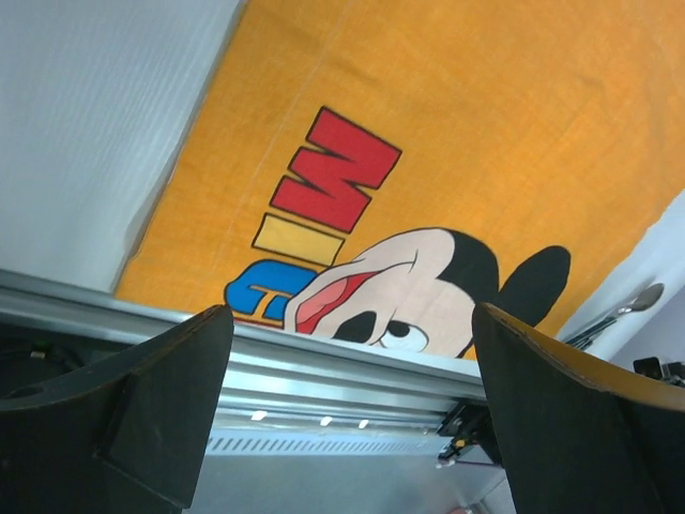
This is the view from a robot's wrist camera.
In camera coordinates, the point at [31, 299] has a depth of 9.8 inches.
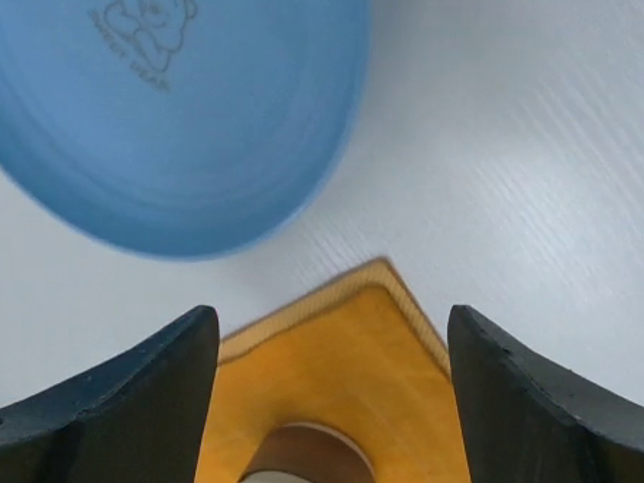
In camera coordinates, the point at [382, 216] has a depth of 9.1 inches.
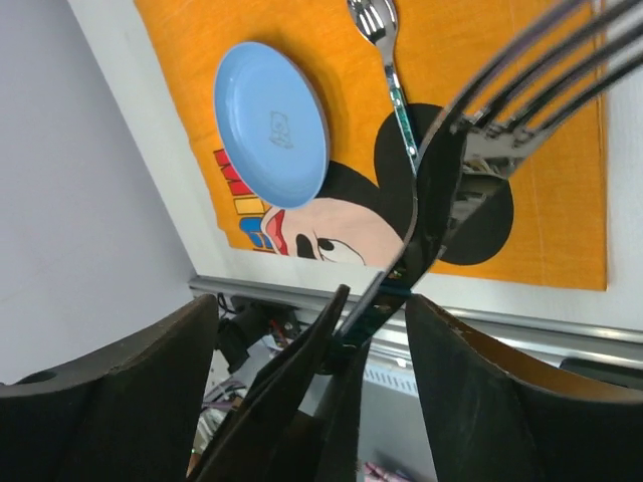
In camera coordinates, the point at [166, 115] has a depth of 26.4 inches.
